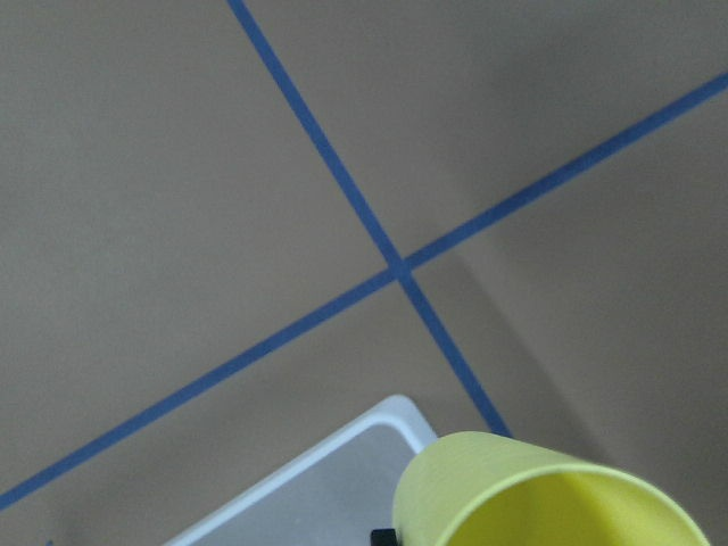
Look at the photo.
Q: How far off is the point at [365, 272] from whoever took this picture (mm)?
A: 347mm.
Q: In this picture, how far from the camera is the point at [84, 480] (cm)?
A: 37.2cm.
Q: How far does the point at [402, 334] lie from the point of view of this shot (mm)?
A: 343mm.
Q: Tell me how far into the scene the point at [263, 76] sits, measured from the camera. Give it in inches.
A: 14.2in.
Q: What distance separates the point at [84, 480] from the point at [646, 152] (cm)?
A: 43.4cm.
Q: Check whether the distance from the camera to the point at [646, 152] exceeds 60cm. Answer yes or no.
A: No.
